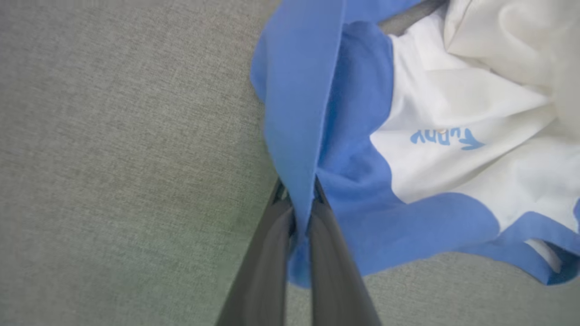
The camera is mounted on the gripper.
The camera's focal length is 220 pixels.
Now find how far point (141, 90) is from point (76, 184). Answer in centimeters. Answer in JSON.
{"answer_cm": 5.7}
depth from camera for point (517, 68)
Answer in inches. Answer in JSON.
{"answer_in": 5.8}
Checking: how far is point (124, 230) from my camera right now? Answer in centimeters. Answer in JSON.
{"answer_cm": 10.7}
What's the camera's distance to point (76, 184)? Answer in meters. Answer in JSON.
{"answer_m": 0.104}
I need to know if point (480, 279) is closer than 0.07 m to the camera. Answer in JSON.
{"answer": false}
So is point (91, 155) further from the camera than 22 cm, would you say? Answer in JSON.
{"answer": false}
